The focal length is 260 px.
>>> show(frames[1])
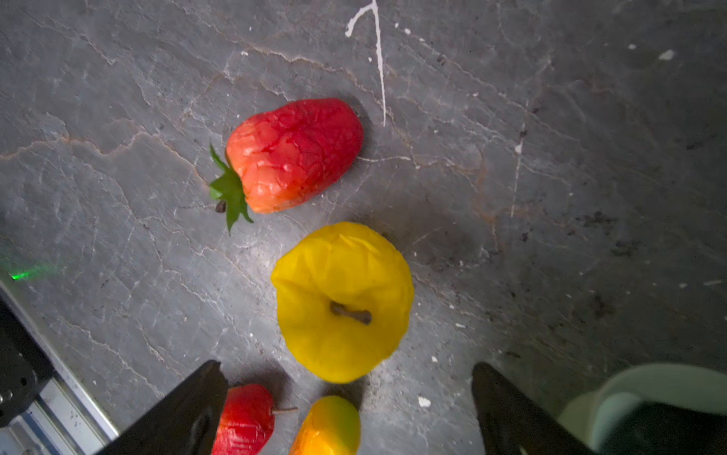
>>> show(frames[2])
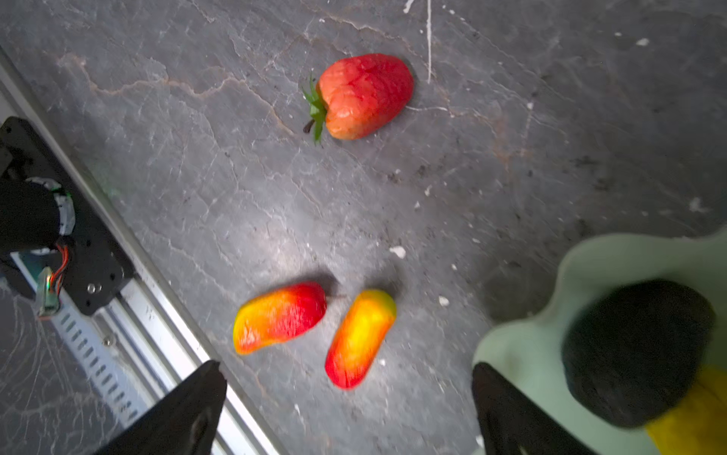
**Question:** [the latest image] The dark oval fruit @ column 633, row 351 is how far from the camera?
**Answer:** I'd say 151 mm.

